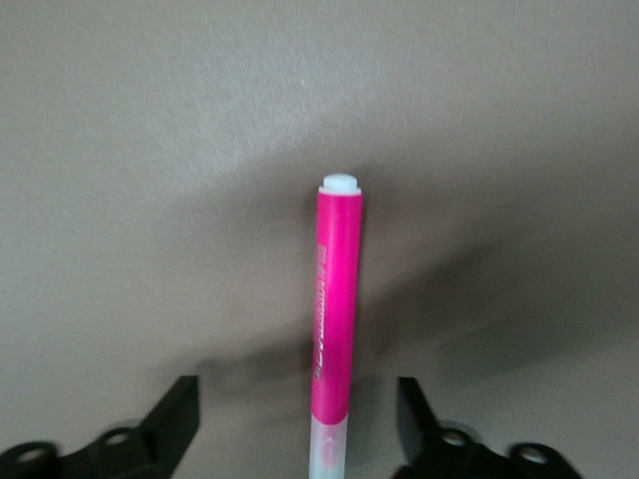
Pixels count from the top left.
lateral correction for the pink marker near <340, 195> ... right
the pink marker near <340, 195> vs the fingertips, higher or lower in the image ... higher
